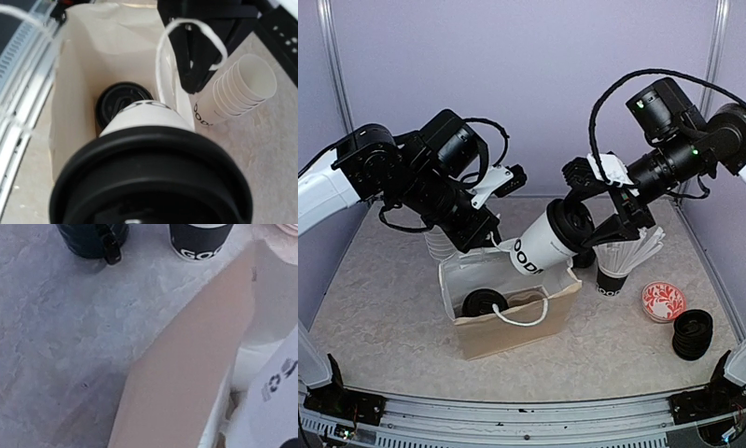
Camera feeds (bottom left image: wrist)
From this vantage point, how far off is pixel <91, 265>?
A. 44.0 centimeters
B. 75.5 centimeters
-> A
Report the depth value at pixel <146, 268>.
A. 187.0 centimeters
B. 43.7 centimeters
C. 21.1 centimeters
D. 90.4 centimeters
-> B
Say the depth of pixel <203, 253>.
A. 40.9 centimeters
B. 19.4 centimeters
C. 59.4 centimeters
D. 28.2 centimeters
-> A
